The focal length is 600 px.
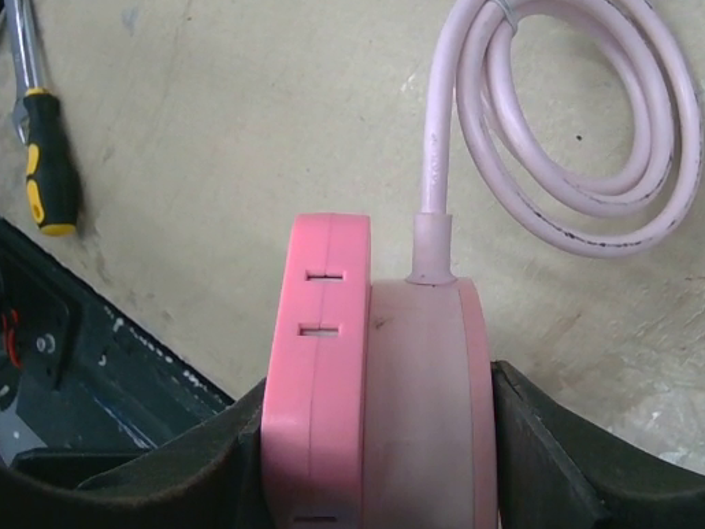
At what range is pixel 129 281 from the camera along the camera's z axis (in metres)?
0.402

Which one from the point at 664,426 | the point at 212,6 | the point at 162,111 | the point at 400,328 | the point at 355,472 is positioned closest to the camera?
the point at 355,472

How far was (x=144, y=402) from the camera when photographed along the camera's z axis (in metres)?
0.397

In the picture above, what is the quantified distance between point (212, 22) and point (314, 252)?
26.5cm

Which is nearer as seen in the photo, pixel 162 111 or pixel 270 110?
pixel 270 110

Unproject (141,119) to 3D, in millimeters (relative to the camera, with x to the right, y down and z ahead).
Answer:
(-131, -90, 380)

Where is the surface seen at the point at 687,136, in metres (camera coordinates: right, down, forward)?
(0.115, -0.044, 0.193)

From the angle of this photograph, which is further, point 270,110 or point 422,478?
point 270,110

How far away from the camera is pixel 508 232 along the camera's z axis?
0.811 feet

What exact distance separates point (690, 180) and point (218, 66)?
253 millimetres

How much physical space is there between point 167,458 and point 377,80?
9.06 inches

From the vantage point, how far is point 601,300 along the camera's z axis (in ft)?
0.744

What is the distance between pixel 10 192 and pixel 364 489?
0.468 meters

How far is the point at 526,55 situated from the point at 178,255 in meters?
0.235

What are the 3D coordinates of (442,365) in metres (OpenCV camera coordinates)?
(0.018, 0.020, 0.117)

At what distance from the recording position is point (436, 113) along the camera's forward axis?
14.5cm

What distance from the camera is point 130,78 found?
0.383 metres

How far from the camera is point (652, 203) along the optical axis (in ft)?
0.696

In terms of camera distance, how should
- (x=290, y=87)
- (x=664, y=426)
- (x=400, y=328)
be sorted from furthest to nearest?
(x=290, y=87) > (x=664, y=426) > (x=400, y=328)

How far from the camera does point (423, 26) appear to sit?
262mm

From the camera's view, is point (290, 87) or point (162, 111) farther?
point (162, 111)

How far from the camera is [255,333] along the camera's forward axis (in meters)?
0.338

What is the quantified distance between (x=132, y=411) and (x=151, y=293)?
3.22 inches
